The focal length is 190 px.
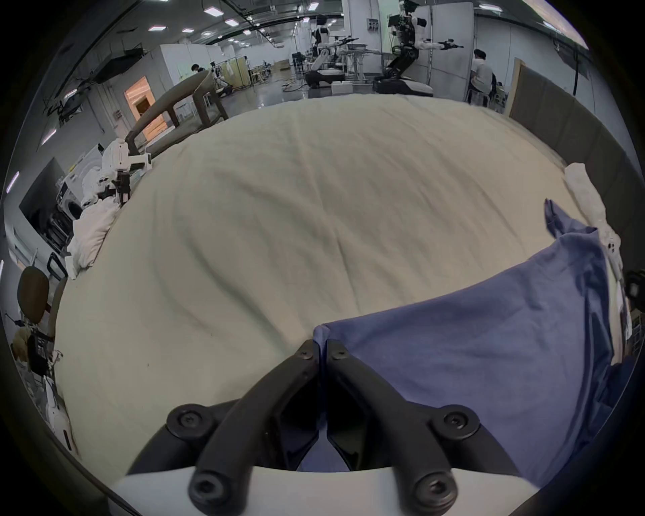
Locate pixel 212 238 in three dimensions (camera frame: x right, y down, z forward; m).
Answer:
(-0.118, -0.021, 0.181)

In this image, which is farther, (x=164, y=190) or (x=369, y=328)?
(x=164, y=190)

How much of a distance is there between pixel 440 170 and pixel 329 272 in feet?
0.681

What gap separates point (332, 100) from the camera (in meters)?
0.423

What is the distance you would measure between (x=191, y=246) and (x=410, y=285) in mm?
221

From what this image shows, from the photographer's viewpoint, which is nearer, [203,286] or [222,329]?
[222,329]

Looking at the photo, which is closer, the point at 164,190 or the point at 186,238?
the point at 186,238

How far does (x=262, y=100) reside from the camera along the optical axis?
8.614 ft

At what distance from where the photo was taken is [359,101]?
1.312 feet

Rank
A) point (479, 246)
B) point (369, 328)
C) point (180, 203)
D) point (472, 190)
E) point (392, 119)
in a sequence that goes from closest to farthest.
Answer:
point (369, 328) → point (479, 246) → point (472, 190) → point (180, 203) → point (392, 119)

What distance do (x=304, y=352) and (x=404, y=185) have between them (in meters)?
0.195

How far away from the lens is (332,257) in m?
0.154

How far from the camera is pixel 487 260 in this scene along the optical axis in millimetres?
135

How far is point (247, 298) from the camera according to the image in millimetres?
142

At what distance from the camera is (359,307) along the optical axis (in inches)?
5.16

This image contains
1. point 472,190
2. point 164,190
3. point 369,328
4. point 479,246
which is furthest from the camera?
point 164,190

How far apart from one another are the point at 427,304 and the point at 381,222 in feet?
0.277

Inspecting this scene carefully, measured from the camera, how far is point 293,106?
1.387 ft

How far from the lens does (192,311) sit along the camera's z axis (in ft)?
0.459

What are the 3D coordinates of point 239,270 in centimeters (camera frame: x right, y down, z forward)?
(-7.3, 1.0, 15.6)

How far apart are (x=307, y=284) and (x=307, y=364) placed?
70 mm

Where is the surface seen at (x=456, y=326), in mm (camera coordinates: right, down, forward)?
(99, 51, 114)

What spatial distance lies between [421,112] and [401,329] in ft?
1.696
